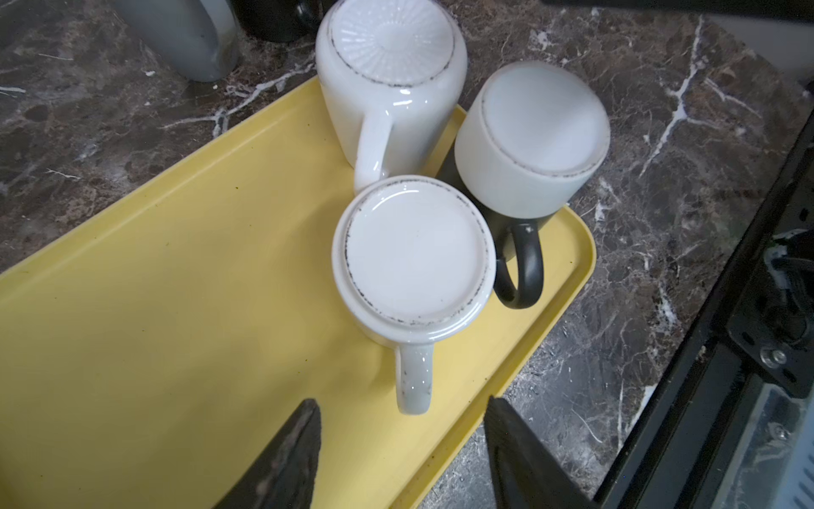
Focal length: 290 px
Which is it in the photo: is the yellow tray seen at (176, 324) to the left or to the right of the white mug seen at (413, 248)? Left.
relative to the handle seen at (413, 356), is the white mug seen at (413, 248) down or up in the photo Up.
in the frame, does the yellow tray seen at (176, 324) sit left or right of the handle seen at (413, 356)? Left.
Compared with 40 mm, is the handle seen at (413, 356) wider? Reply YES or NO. NO.
